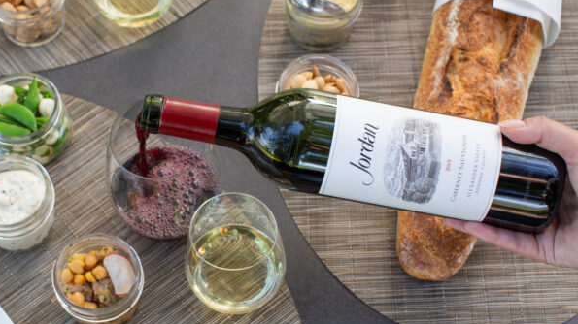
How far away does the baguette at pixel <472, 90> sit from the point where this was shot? around 87.8 centimeters
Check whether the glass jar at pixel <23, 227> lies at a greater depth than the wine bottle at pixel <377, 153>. yes
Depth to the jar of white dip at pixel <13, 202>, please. around 86.0 centimeters
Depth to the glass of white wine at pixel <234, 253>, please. around 84.5 centimeters
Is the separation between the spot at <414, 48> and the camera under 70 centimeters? no
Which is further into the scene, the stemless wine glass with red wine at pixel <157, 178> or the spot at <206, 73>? the spot at <206, 73>
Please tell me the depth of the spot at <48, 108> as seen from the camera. around 88.8 centimeters
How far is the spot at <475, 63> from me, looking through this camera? around 89.1 centimeters
